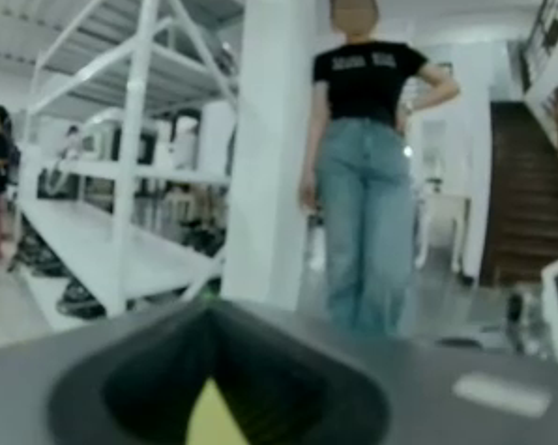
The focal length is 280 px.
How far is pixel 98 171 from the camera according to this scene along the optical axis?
80.8cm

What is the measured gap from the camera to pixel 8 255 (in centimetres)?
198.0

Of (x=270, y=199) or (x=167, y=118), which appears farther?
(x=167, y=118)

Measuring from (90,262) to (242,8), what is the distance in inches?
53.45

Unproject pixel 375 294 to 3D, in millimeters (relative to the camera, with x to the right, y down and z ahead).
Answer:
(328, 247, 994)

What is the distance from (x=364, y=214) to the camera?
1013 millimetres

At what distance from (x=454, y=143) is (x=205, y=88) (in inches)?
182.98

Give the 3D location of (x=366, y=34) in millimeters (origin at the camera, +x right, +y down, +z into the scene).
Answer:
(366, -685, 936)

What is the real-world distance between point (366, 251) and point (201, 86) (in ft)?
3.113

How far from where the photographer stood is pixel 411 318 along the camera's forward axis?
6.317ft

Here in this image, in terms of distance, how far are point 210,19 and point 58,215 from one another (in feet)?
5.406

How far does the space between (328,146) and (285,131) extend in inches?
6.70

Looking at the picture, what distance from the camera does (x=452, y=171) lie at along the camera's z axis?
445.9cm

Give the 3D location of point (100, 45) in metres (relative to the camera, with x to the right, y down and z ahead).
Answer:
(-1.136, -1.143, 1.352)

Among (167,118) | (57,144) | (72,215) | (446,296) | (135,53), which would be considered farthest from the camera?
(167,118)

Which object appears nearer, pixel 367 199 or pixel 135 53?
pixel 135 53

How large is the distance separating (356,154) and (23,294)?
222.9cm

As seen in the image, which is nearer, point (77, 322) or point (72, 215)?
point (77, 322)

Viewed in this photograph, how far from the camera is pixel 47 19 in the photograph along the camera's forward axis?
2113 mm

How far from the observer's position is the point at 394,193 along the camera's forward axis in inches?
38.14

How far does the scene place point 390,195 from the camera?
0.969m

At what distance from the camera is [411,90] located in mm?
5446

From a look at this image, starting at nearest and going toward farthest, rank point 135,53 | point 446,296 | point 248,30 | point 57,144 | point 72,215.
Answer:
point 135,53 < point 248,30 < point 72,215 < point 446,296 < point 57,144
